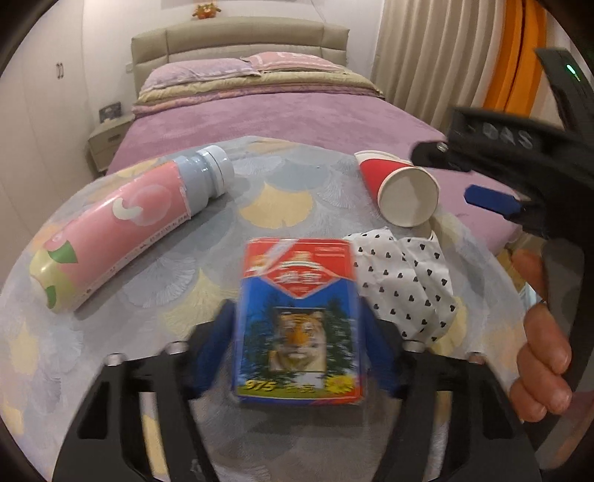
The distance from the camera to point (328, 134) is 75.6 cm.
The image puts point (447, 85) at a depth of 121.8 cm.
distance from point (290, 338) to point (328, 134) is roughly 80.8 cm
Comparing point (465, 280) and point (207, 94), the more distant object is point (207, 94).
Behind point (403, 365), at a greater camera distance, sits point (253, 161), by 15.0 cm.
The distance between the lens and point (290, 338) is 9.1 cm.
Between point (447, 85) and point (403, 365), the distance is 214.2 cm.
